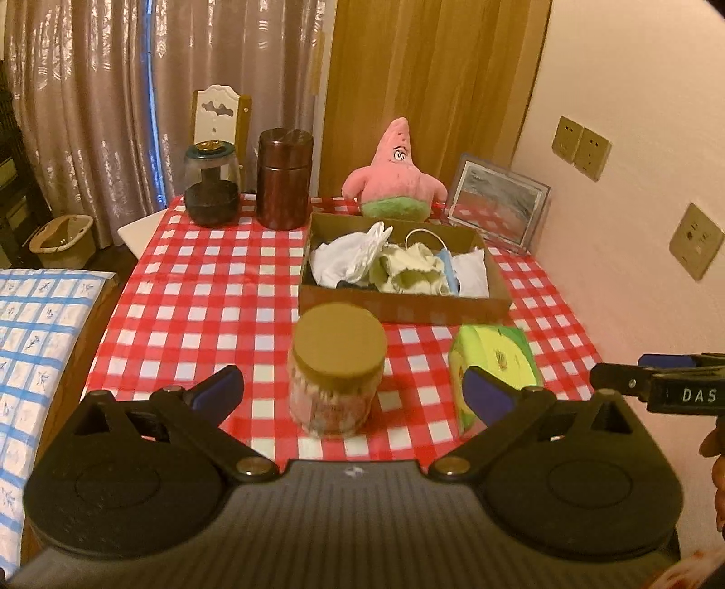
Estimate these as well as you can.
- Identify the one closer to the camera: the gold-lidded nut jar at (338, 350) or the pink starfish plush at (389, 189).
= gold-lidded nut jar
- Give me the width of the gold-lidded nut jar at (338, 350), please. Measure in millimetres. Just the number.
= 85
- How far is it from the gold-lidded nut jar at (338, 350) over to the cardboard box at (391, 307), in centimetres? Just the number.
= 19.1
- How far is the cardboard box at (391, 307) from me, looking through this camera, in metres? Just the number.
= 0.465
